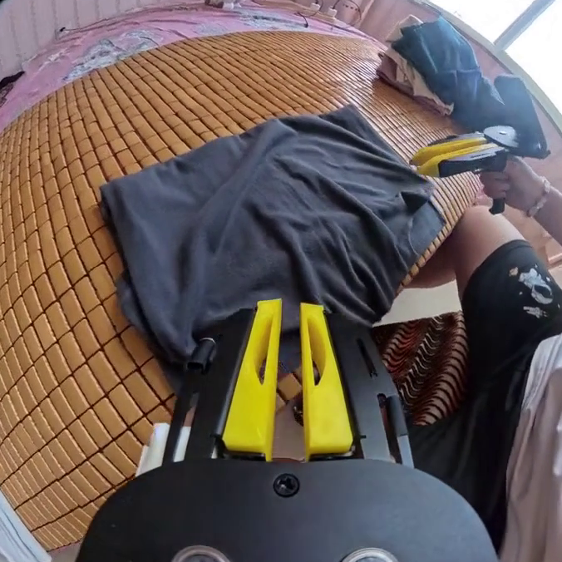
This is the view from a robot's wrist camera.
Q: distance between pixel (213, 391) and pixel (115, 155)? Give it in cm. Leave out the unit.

36.7

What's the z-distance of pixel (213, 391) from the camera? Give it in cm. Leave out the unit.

7.2

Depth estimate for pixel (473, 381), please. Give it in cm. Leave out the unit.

26.3

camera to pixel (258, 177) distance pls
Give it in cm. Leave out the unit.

29.2

